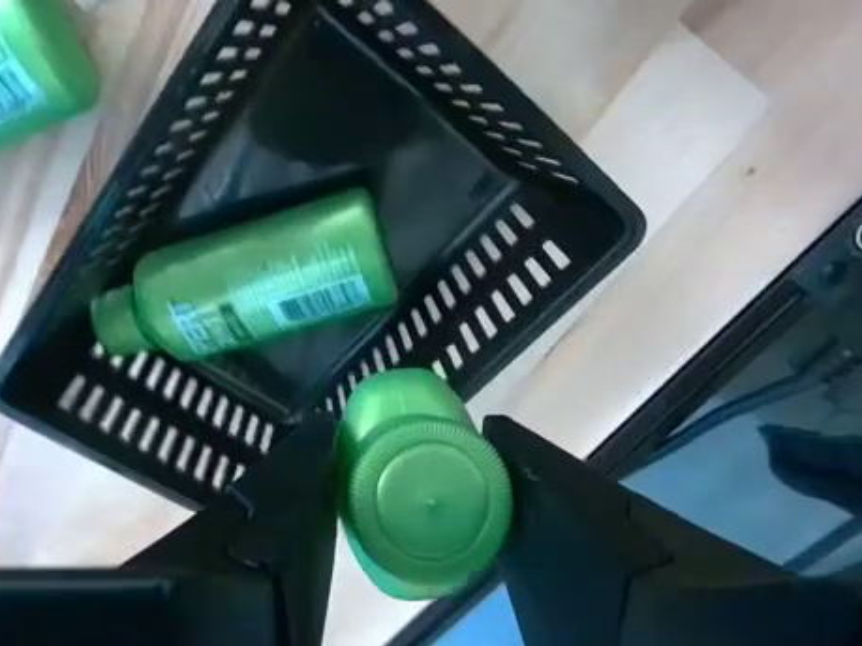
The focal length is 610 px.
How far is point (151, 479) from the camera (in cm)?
19.3
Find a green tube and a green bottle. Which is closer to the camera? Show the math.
Green tube: pixel (425, 491), depth ≈ 8.1 cm
Green bottle: pixel (261, 280), depth ≈ 18.6 cm
Comparison: 8.1 < 18.6
Answer: green tube
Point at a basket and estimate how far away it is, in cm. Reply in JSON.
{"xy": [329, 94], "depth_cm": 18.3}
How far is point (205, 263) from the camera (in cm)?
18.4
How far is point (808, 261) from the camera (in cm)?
21.7
